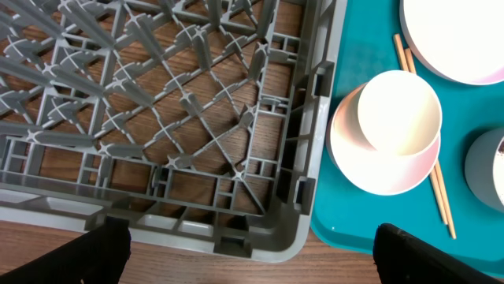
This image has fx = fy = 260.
In the left-right direction, the teal tray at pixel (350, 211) is displaced from the claw by 4.7 inches right.
Horizontally, the grey dish rack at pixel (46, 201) is offset from the gripper to the left.
The side of the gripper that the pink saucer at pixel (386, 174) is on is the right.
